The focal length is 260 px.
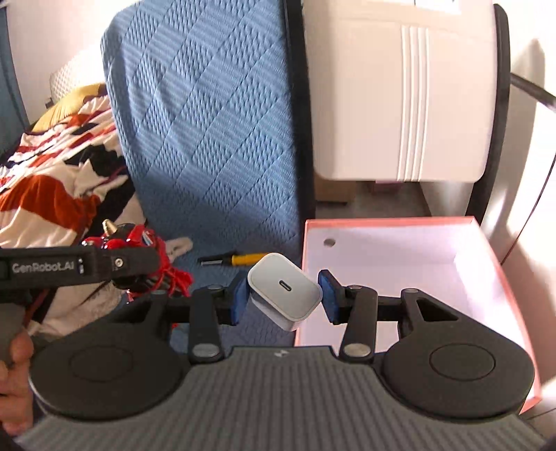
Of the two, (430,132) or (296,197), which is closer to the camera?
(430,132)

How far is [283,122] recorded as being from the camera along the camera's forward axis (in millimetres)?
328

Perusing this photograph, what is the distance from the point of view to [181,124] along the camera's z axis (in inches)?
14.34

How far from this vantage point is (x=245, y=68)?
0.294 m

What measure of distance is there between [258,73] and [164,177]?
0.836 ft

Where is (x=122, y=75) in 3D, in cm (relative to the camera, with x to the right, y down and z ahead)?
(-27.8, -24.6, 33.6)

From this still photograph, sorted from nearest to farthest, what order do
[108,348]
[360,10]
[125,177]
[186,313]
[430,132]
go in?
[108,348]
[186,313]
[360,10]
[430,132]
[125,177]

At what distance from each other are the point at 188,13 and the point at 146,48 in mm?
103

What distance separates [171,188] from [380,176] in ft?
1.149

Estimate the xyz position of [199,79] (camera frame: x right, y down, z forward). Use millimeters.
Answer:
(-117, -196, 318)

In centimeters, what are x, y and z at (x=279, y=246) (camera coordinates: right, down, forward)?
(-0.5, 5.3, 45.5)

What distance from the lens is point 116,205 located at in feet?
1.497

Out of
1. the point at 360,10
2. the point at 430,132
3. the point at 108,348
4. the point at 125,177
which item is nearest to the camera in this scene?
the point at 108,348

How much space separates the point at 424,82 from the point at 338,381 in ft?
1.089

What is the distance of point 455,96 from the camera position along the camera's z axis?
0.251m

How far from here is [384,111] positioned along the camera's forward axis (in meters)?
0.287

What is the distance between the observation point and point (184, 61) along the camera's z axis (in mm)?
308

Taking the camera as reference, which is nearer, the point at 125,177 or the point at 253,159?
the point at 253,159

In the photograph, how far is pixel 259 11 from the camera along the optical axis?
0.793 ft

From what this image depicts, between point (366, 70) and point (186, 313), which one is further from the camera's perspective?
point (366, 70)

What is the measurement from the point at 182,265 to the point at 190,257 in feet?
0.099

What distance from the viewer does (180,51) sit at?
0.977ft

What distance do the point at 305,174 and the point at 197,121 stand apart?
0.180m
